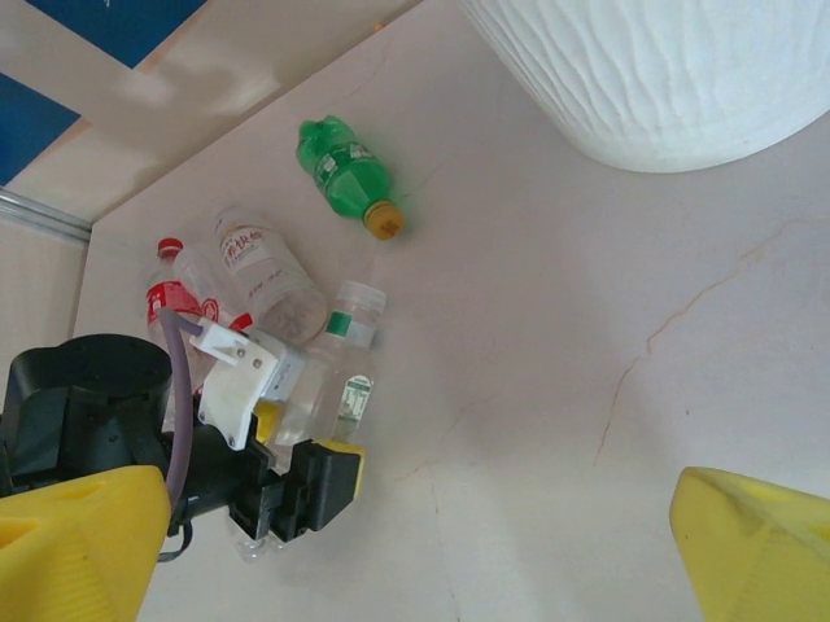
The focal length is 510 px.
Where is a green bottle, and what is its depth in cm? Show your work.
Pixel: (340, 175)
Opposite edges: (324, 196), (377, 159)
Size in pixels = √((377 − 324)² + (196 − 159)²) = 65 px
Physical size ≈ 5.8 cm
Distance from the camera = focal length × physical size ÷ size in pixels = 510 × 5.8 ÷ 65 = 45.5 cm
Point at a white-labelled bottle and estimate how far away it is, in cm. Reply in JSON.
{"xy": [266, 272], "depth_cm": 46.8}
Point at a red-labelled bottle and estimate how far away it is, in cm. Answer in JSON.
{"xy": [170, 292], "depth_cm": 56.7}
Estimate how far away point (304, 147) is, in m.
0.499
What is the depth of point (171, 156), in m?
0.769
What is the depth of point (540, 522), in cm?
33.2
